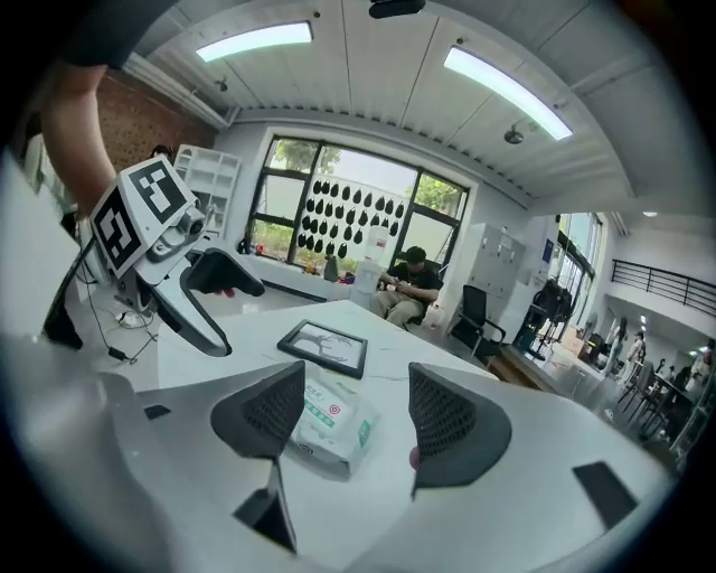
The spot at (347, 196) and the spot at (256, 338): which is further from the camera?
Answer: The spot at (347, 196) is the more distant one.
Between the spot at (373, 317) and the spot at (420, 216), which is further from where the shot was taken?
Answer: The farther one is the spot at (420, 216).
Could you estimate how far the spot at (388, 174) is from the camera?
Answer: It's about 2.50 meters away.
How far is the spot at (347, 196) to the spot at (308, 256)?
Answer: ~1.21 meters
